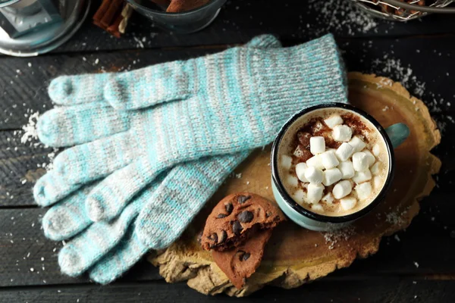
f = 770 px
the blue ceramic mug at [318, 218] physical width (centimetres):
8.3
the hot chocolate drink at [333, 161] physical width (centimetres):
7.7
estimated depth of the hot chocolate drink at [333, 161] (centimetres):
53.1
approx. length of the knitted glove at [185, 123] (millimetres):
247
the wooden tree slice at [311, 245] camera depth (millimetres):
568
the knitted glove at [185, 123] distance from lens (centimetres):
57.9
